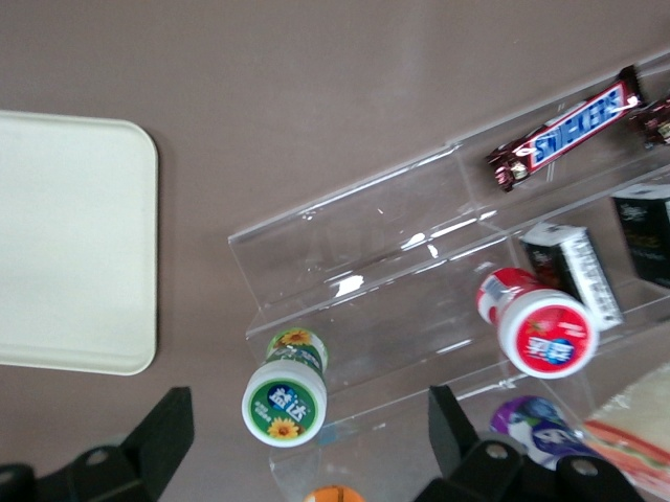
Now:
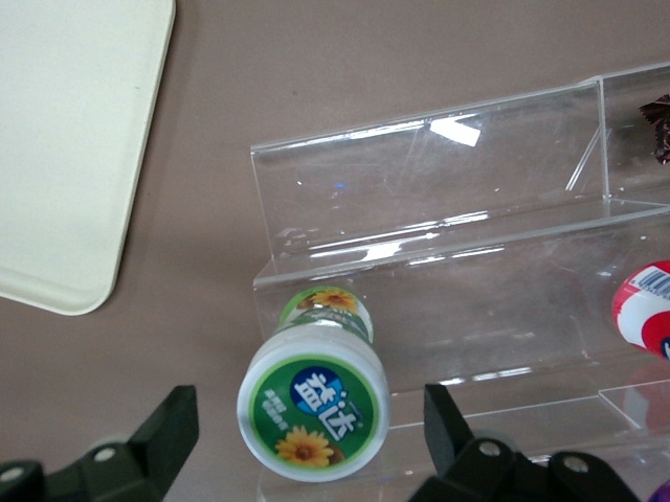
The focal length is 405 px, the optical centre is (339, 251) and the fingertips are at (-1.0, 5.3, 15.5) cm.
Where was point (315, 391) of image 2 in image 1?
[280, 397]
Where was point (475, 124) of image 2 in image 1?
[377, 190]
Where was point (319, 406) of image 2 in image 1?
[285, 405]
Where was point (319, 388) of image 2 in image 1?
[282, 395]
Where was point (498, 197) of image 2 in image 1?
[404, 236]
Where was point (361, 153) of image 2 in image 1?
[303, 225]
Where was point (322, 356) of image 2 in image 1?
[281, 378]
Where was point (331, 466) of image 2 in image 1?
[299, 436]
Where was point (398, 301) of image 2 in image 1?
[339, 328]
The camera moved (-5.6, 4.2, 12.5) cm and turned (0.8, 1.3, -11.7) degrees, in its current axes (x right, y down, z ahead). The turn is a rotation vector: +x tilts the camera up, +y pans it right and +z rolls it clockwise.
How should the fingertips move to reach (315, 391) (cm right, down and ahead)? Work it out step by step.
Same point in image 1: (280, 397)
Lens distortion: small
Without the rotation = (280, 397) rotated by (-0.8, -1.3, 11.7) degrees = (241, 388)
Disparity in x = 241 - 315 = -74 px
Pixels from centre = 241 - 339 = -98 px
Depth = (focal length · move right - pixels from centre · move ahead) / disparity = (405 · (-5.6) - (-98) · 12.5) / (-74) = (-2268 - (-1225)) / (-74) = -1043 / (-74) = 14.1 cm
Right of the camera = (x - centre x) · depth / focal length = (315 - 339) · 14.1 / 405 = -0.8 cm
Down from the camera = (y - centre y) · depth / focal length = (391 - 251) · 14.1 / 405 = 4.9 cm
Offset = (right, down, depth) - fingertips = (-0.8, 4.9, 14.1) - (-1.0, 5.3, 15.5) = (0.2, -0.4, -1.4) cm
Would closing now pinch that exact spot? yes
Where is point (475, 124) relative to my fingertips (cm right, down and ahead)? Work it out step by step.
Same point in image 1: (377, 190)
Lens distortion: small
Without the rotation = (377, 190) rotated by (-0.8, -1.3, 11.7) degrees = (379, 204)
Disparity in x = 379 - 475 = -96 px
Pixels from centre = 379 - 339 = 40 px
Depth = (focal length · move right - pixels from centre · move ahead) / disparity = (405 · (-5.6) - 40 · 12.5) / (-96) = (-2268 - 500) / (-96) = -2768 / (-96) = 28.8 cm
Right of the camera = (x - centre x) · depth / focal length = (475 - 339) · 28.8 / 405 = 9.7 cm
Down from the camera = (y - centre y) · depth / focal length = (124 - 251) · 28.8 / 405 = -9.0 cm
Offset = (right, down, depth) - fingertips = (9.7, -9.0, 28.8) - (-1.0, 5.3, 15.5) = (10.7, -14.3, 13.3) cm
Would closing now pinch that exact spot? no
